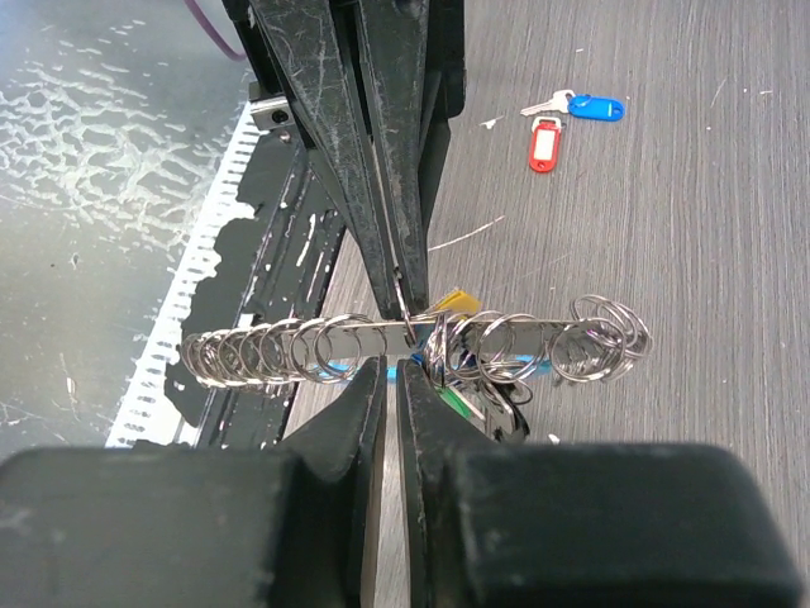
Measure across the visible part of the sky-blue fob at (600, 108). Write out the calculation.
Actual size: about 5.0 cm
Edges: (568, 104), (623, 111)
Size in the image = sqrt((623 - 568)^2 + (111 - 104)^2) = 55 px
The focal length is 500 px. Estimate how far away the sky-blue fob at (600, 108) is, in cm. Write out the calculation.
Depth = focal length * actual size / size in the image = 500 * 5.0 / 55 = 45.5 cm
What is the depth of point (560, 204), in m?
0.414
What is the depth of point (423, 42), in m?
0.126
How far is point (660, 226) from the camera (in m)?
0.401
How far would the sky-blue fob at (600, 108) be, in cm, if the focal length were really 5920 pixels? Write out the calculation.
Depth = focal length * actual size / size in the image = 5920 * 5.0 / 55 = 538.2 cm
